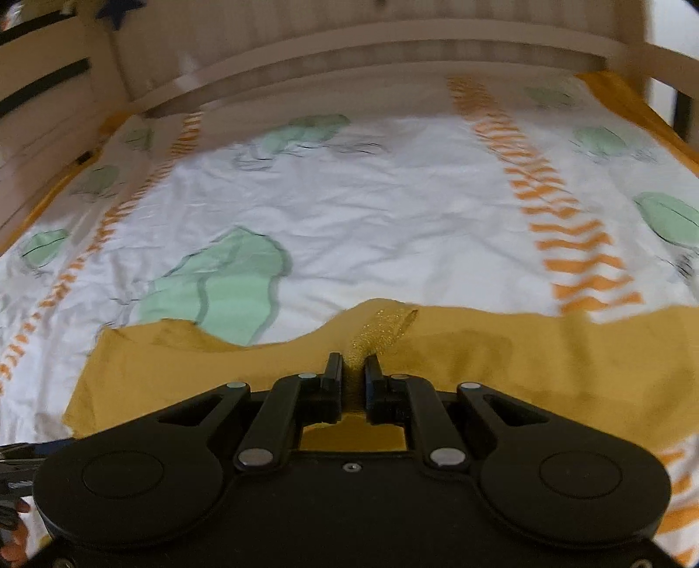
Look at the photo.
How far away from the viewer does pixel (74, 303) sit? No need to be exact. About 40 cm
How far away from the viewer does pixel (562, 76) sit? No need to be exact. About 63 cm
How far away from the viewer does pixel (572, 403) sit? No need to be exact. About 18 cm
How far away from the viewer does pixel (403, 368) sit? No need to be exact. About 23 cm
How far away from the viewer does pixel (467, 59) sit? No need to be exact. About 75 cm
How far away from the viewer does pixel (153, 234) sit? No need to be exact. About 49 cm
